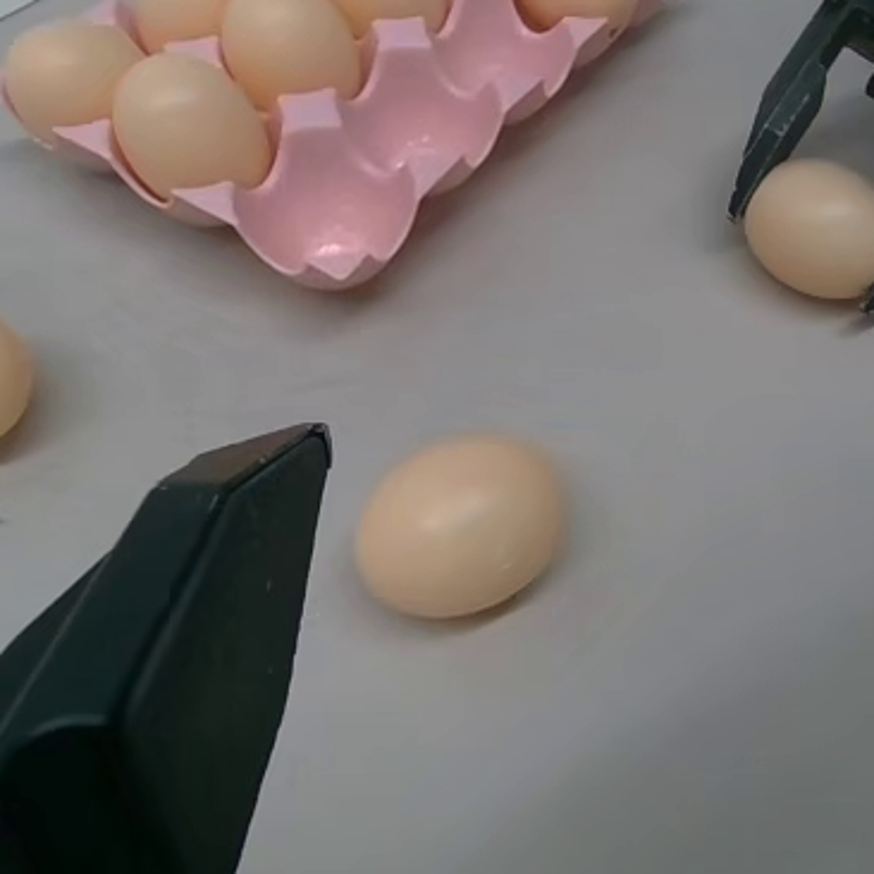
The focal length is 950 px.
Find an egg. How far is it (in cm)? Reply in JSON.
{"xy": [464, 524], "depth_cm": 19.8}
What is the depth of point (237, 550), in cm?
7.4
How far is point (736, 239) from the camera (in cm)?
30.0
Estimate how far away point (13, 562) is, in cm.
21.1
